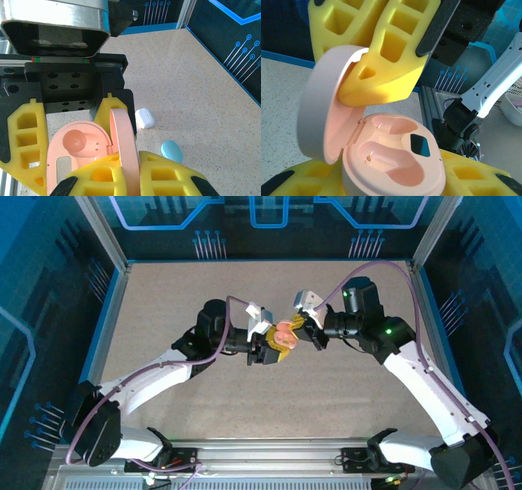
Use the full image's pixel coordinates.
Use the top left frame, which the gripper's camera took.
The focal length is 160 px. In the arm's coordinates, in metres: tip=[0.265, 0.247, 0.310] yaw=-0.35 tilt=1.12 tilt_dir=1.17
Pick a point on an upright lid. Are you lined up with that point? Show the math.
Upright lid: pixel (123, 143)
Going straight down, the gripper lands at: (133, 158)
Error right in the image ≈ -0.008 m
Error up in the image ≈ 0.000 m
Image right, in the arm's axes = (cos(yaw), sin(yaw)) = (cos(-0.35), sin(-0.35)) = (0.939, -0.343)
Image up, in the arm's axes = (-sin(yaw), cos(yaw)) = (0.343, 0.939)
Move = error right × image right + error up × image up = -0.008 × (0.939, -0.343) + 0.000 × (0.343, 0.939) = (-0.008, 0.003) m
New position = tip + move = (0.265, 0.247) + (-0.008, 0.003) = (0.257, 0.250) m
Distance to move = √((-0.008)² + 0.003²) = 0.009 m
Lined up (within 0.02 m)? 0.009 < 0.02, so yes
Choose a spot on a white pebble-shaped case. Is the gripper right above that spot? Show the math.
White pebble-shaped case: pixel (145, 118)
Going straight down, the gripper lands at: (133, 158)
Error right in the image ≈ 0.062 m
Error up in the image ≈ 0.197 m
Image right, in the arm's axes = (cos(yaw), sin(yaw)) = (cos(-0.35), sin(-0.35)) = (0.939, -0.343)
Image up, in the arm's axes = (-sin(yaw), cos(yaw)) = (0.343, 0.939)
Move = error right × image right + error up × image up = 0.062 × (0.939, -0.343) + 0.197 × (0.343, 0.939) = (0.126, 0.164) m
New position = tip + move = (0.265, 0.247) + (0.126, 0.164) = (0.391, 0.411) m
Distance to move = √(0.126² + 0.164²) = 0.207 m
Lined up (within 0.02 m)? 0.207 ≥ 0.02, so no
